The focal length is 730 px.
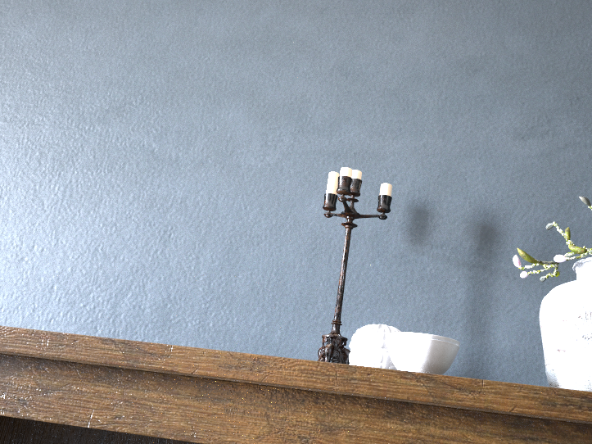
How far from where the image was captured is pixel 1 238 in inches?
69.9

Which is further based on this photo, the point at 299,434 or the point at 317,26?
the point at 317,26

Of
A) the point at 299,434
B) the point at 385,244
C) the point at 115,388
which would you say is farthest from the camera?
the point at 385,244

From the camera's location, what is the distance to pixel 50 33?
194 cm

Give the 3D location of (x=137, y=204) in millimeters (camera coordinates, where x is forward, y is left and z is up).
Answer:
(1723, 370, 41)

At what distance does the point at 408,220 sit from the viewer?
1564 mm

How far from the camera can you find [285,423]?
42.0 inches

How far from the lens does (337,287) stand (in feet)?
5.10

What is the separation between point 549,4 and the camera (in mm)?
1649

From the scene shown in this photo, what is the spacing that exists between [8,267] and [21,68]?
54cm

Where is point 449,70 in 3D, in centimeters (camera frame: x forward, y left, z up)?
(165, -36, 35)

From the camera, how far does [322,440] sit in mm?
1048

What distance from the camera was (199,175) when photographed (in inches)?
67.4

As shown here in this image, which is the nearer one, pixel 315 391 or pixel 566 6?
pixel 315 391

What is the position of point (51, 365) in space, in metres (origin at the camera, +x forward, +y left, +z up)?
(1.18, 0.39, -0.23)

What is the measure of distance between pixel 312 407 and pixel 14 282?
3.14 feet

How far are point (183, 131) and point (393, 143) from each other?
0.51m

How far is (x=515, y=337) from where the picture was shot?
4.72 feet

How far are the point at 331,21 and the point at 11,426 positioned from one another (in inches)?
45.7

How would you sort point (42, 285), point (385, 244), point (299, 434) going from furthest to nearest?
point (42, 285), point (385, 244), point (299, 434)

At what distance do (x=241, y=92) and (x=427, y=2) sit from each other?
0.50 m

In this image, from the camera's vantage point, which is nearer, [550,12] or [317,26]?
[550,12]

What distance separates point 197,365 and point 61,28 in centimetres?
122
